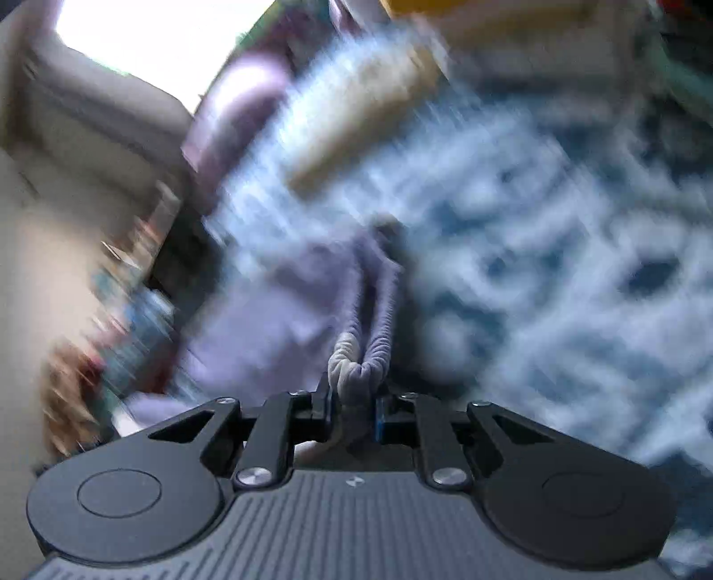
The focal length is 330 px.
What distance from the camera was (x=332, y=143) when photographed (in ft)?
1.34

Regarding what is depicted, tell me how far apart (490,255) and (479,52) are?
0.20m

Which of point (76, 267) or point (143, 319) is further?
point (76, 267)

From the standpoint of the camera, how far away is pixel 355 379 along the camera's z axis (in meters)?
0.12

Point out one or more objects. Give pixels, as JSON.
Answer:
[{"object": "pale lavender garment", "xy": [267, 321]}]

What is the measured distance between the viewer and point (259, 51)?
1317 millimetres

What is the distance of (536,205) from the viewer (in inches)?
7.13

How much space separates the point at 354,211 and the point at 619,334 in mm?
297

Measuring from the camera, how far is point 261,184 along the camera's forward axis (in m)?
0.81

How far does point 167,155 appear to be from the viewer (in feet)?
5.63

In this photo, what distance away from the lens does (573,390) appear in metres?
0.13

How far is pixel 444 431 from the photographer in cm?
7.4

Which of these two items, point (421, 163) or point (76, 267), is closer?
point (421, 163)

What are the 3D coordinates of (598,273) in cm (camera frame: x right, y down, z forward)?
(12.6, -1.4, 13.5)

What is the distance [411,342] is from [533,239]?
0.340ft

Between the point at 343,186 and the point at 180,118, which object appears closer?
the point at 343,186

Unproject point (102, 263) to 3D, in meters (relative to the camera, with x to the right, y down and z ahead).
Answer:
(-1.719, -0.257, 1.776)

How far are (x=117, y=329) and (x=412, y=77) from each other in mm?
1758
